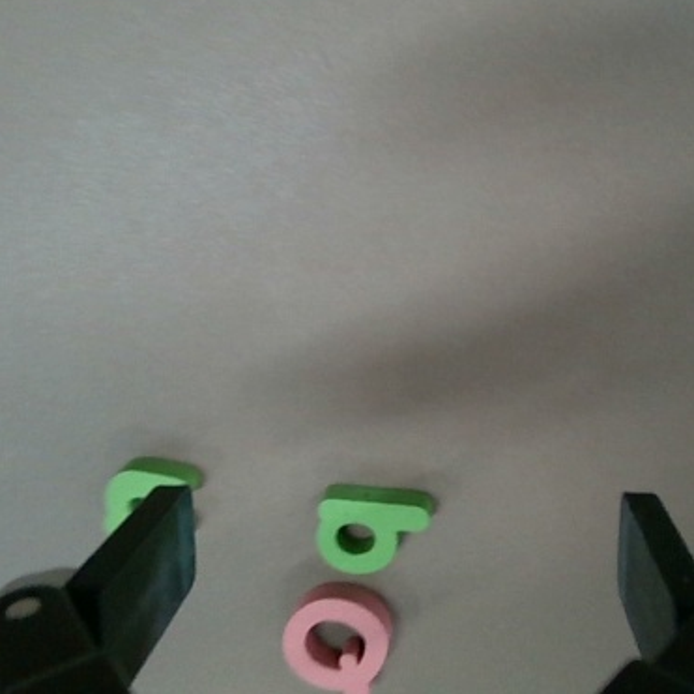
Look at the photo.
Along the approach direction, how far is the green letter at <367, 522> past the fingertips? 4.7 centimetres.
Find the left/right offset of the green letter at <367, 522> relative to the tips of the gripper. Left: 1.5 centimetres.
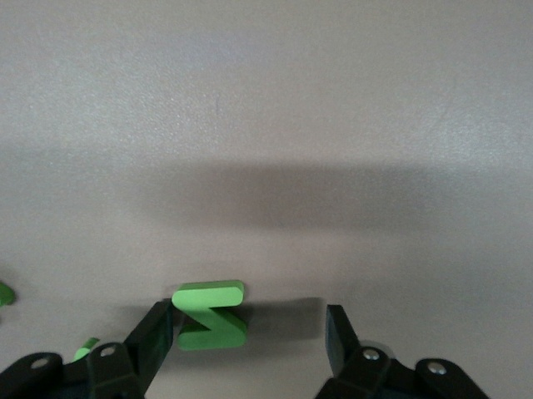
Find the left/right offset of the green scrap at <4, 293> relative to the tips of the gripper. Left: 10.9 centimetres.
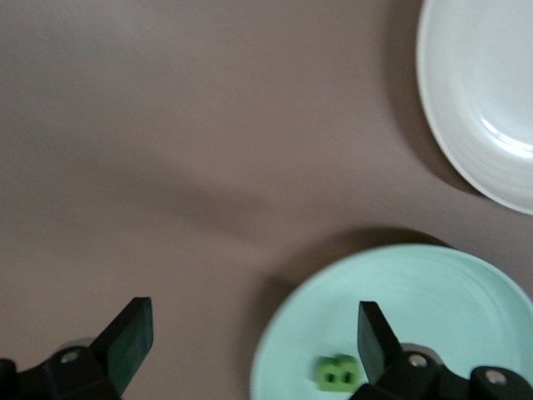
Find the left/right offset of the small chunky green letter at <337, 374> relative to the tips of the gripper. Right: 5.1 centimetres.
